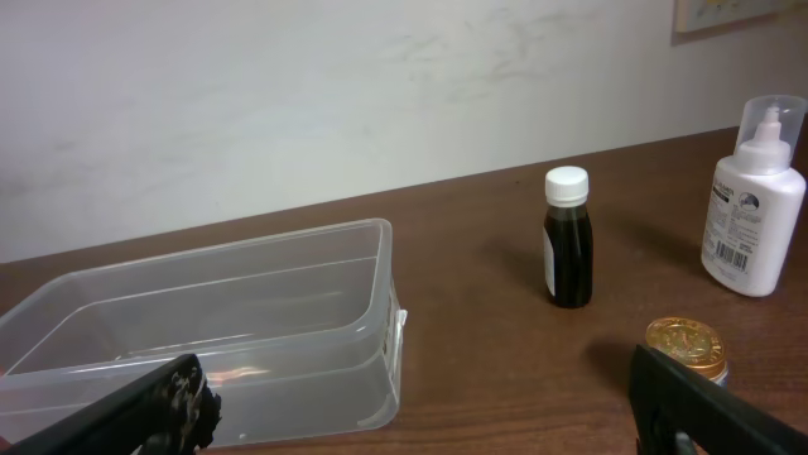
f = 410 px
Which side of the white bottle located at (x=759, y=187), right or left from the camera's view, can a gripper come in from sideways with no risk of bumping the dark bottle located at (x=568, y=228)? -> Right
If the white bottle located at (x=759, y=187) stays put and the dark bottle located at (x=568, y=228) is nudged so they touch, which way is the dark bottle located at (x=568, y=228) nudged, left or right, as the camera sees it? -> Right
